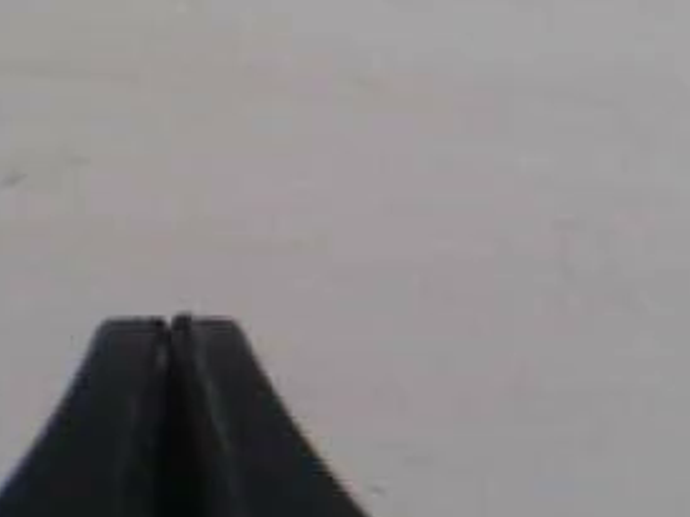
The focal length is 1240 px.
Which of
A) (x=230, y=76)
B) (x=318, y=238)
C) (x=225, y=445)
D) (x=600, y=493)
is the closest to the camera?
(x=225, y=445)

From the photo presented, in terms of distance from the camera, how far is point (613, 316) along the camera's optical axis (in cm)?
39.3

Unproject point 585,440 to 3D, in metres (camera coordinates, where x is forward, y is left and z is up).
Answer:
(0.355, -0.062, -0.047)

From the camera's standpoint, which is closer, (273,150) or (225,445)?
(225,445)

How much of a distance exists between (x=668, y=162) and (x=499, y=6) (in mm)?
99

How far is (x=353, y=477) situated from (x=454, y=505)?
0.025m

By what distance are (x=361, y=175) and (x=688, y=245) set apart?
0.349 feet

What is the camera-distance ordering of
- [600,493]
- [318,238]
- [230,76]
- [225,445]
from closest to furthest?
[225,445], [600,493], [318,238], [230,76]

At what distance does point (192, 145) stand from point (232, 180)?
0.066 feet

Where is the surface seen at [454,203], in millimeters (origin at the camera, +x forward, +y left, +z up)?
(414, -35, 18)

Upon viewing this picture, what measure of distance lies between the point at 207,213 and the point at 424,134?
0.305 feet

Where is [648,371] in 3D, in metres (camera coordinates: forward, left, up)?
(0.379, -0.085, -0.031)

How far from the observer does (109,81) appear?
420 mm

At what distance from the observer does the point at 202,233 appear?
377mm

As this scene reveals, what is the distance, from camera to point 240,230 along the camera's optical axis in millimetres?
381

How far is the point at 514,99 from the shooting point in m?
0.465

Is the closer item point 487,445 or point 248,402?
point 248,402

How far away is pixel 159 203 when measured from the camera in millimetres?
383

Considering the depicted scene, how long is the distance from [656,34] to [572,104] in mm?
74

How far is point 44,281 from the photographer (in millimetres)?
348

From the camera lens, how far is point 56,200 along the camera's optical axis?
373 millimetres

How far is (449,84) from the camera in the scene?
1.517ft
